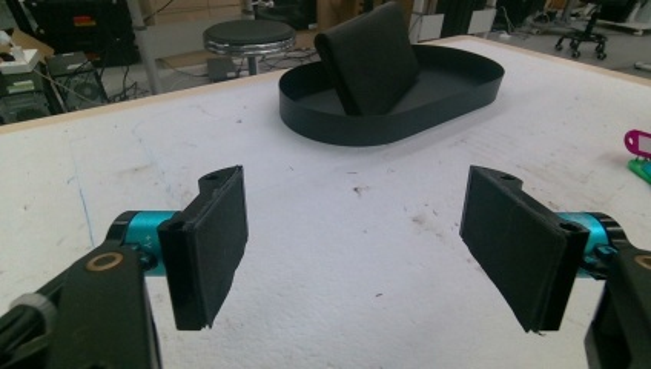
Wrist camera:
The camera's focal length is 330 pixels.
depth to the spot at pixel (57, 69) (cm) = 131.9
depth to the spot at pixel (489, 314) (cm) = 17.3
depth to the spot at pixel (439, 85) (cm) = 43.9
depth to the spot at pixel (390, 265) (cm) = 19.8
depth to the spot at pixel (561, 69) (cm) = 50.7
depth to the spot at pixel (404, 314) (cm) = 17.2
